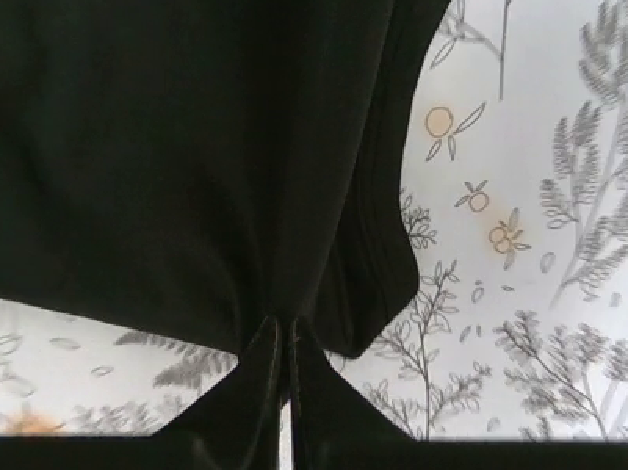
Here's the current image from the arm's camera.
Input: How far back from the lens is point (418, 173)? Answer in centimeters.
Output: 18.6 cm
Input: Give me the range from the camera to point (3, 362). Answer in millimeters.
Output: 202 mm
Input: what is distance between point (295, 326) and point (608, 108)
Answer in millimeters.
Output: 115 mm
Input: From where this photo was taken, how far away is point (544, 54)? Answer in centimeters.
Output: 17.6 cm
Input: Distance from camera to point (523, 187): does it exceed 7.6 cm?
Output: Yes
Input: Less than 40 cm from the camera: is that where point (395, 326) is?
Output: Yes
